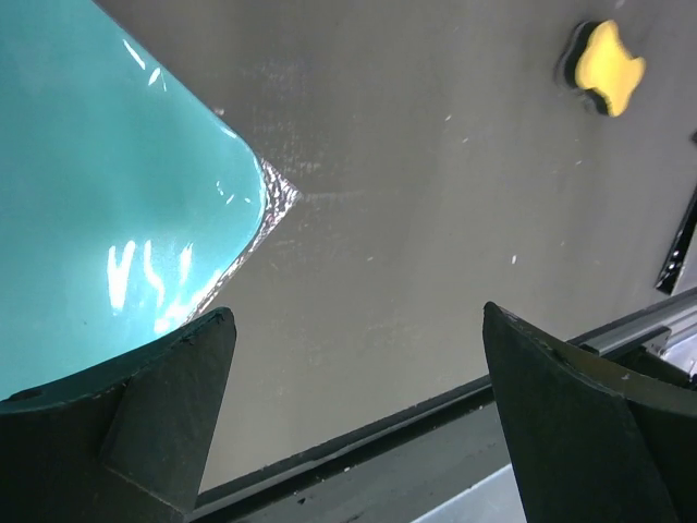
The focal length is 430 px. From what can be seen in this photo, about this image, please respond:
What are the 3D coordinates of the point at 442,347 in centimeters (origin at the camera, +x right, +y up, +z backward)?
(7.0, -6.7, -33.6)

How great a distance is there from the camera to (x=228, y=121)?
0.594 feet

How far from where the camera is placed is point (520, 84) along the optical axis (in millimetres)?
262

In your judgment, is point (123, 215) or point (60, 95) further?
point (123, 215)

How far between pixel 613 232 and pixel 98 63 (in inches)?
16.98

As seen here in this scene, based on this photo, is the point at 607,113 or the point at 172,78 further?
the point at 607,113

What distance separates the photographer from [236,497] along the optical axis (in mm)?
284

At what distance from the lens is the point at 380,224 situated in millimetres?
249

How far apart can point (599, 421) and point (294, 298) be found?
0.592 ft

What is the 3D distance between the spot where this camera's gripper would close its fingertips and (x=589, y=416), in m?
0.083

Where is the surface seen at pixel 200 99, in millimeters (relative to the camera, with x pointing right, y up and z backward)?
(-62, 66, -172)

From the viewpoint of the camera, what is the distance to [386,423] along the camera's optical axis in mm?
340

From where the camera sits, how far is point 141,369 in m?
0.090

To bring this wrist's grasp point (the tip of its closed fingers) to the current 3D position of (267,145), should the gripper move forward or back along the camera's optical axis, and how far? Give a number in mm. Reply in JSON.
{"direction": "forward", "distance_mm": 45}

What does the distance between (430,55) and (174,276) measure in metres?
0.169

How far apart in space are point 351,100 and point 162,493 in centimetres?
17.7

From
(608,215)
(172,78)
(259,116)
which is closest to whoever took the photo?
(172,78)

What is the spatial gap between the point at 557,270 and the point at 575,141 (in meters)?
0.119

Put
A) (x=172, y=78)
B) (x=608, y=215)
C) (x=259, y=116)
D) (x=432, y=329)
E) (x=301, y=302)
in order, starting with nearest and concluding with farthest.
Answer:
(x=172, y=78)
(x=259, y=116)
(x=301, y=302)
(x=432, y=329)
(x=608, y=215)

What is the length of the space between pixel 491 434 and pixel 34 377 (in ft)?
1.322

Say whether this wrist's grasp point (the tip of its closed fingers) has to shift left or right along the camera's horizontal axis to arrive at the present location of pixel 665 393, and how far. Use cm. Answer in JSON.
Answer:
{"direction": "right", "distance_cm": 5.6}

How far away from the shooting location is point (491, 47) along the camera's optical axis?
239 millimetres

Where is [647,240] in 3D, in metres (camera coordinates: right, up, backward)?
(0.318, 0.024, -0.456)

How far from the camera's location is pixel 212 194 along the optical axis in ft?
0.620

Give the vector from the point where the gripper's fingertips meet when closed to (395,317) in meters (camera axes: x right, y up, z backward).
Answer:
(0.028, -0.019, -0.142)

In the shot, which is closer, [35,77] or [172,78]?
[35,77]

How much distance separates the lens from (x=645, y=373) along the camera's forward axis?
19.95 inches
